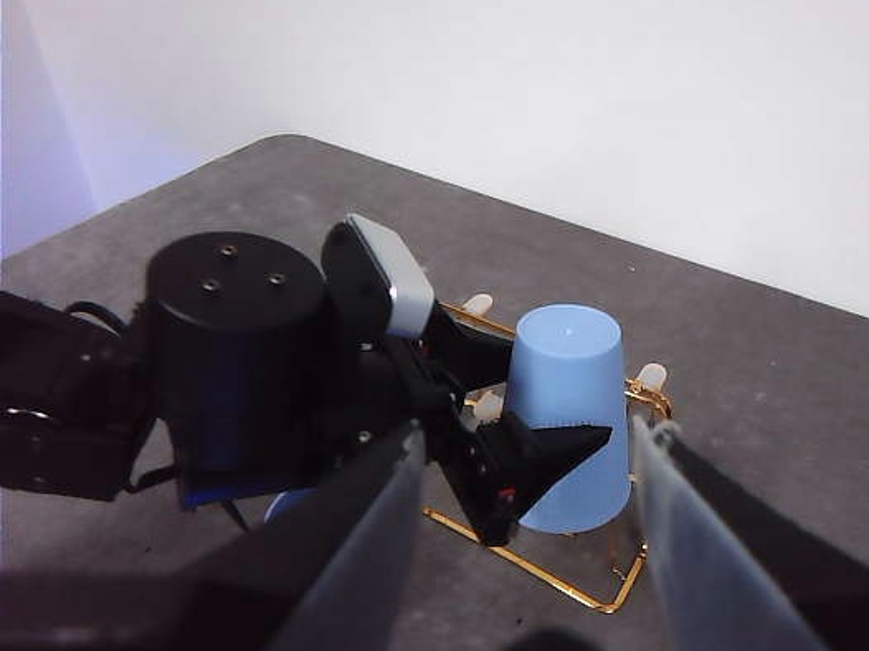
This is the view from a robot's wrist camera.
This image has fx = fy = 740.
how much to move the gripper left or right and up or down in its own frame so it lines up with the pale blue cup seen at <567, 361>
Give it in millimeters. right 13 / down 82
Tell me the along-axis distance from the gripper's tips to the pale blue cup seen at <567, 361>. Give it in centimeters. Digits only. 19.9
